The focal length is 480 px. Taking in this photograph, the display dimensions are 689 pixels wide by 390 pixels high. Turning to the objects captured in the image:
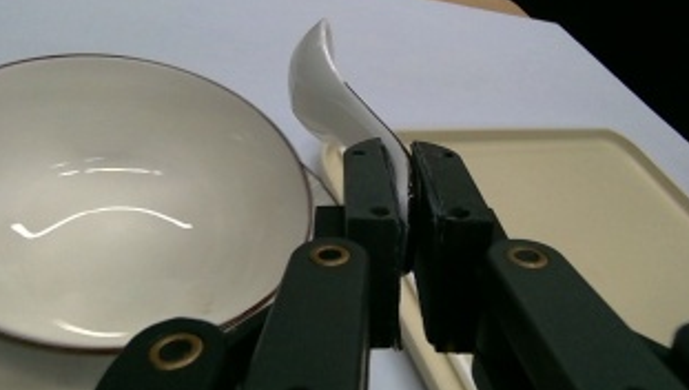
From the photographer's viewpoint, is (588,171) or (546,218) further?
(588,171)

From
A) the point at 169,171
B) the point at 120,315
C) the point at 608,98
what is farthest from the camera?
the point at 608,98

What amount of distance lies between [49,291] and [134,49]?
0.552 ft

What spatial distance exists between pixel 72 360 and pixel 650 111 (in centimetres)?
68.3

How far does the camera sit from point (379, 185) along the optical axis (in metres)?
0.090

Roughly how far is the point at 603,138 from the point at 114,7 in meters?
0.452

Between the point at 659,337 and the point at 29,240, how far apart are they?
14.18 inches

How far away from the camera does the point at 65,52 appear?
0.877 ft

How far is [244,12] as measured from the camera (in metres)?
0.372

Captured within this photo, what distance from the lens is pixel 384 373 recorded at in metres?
0.221

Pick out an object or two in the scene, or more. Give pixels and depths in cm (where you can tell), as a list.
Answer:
- spoon (324, 87)
- bowl (89, 198): 20.3 cm

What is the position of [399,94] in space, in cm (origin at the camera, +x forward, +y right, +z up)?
(39.1, 4.5, 8.3)

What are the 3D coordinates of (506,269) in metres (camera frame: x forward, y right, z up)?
(0.070, 0.024, -0.011)

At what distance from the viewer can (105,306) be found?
18.7 centimetres

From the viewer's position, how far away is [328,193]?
27.6 centimetres

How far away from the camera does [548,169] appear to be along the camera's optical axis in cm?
40.0

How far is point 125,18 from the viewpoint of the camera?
0.308 meters

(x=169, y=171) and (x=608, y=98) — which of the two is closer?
(x=169, y=171)
